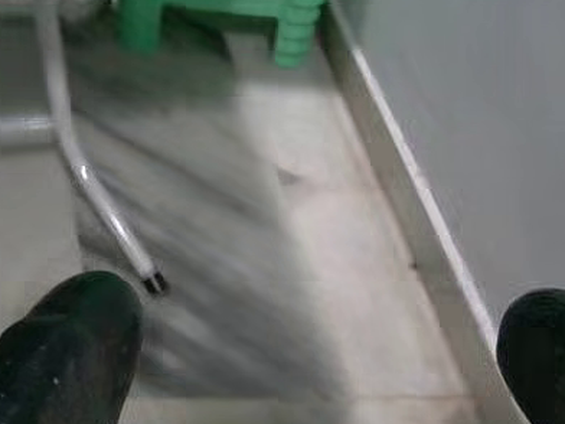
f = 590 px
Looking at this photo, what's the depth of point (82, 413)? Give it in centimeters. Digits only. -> 7.2
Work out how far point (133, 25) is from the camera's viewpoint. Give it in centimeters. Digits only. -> 96.5
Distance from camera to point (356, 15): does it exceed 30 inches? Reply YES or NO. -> YES.
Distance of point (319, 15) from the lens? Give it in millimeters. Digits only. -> 1139
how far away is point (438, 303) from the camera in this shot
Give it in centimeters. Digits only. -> 86.5
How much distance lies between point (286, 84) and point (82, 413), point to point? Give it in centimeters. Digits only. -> 99.9
